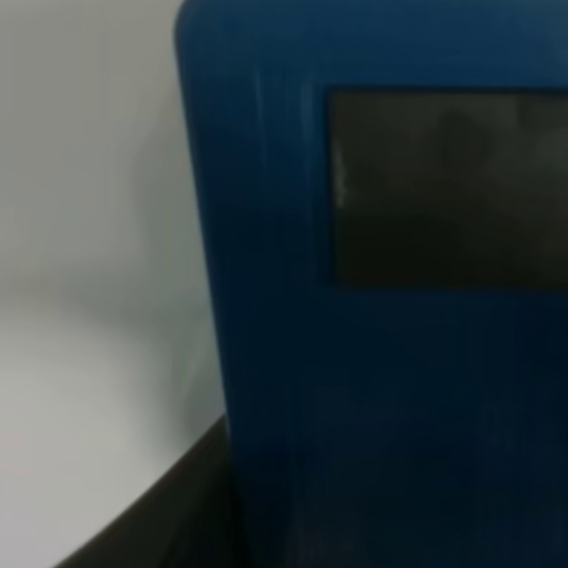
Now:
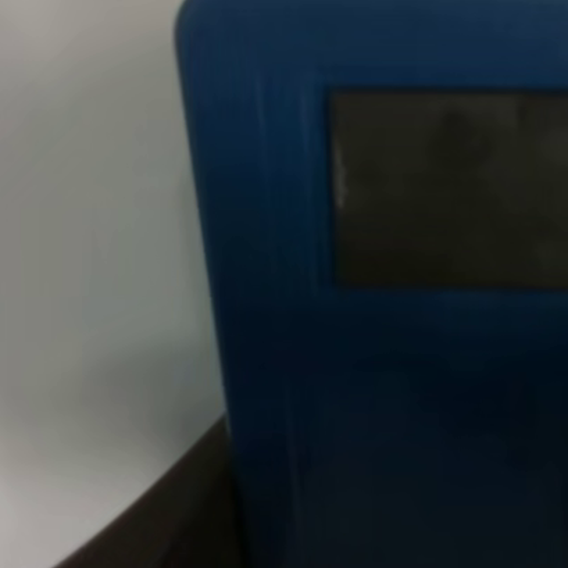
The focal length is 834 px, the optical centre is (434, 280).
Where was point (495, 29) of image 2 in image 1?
moved
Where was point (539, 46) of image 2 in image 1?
moved
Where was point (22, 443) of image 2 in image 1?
[105, 257]
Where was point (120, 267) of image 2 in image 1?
hidden
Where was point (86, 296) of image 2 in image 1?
hidden
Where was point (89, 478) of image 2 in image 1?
[166, 303]
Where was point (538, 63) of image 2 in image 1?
moved
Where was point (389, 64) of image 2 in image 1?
moved
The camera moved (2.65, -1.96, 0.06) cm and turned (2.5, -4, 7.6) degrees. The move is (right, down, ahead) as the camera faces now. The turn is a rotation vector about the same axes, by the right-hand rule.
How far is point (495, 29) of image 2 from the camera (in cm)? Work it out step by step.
Match in image 1: it moved, so can't triangulate
Depth ≈ 7.3 cm
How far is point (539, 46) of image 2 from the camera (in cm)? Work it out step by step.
Match in image 1: it moved, so can't triangulate
Depth ≈ 7.4 cm
